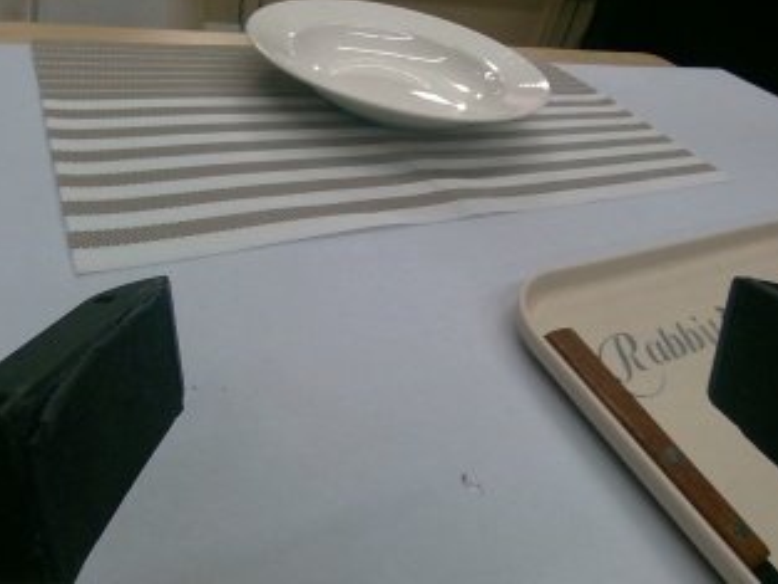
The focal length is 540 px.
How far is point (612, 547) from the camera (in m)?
0.167
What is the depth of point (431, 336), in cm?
22.1
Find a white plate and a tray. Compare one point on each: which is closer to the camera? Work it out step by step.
White plate: at (408, 68), depth ≈ 42.5 cm
Tray: at (637, 304), depth ≈ 26.1 cm
Depths: 26.1 < 42.5
Closer to the camera: tray
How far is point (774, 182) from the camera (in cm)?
43.4
